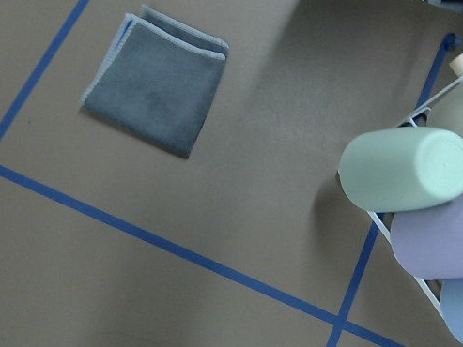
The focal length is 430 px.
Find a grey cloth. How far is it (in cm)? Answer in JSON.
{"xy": [153, 86], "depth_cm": 46.5}
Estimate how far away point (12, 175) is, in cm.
43.9
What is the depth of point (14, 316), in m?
0.413
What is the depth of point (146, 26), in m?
0.473
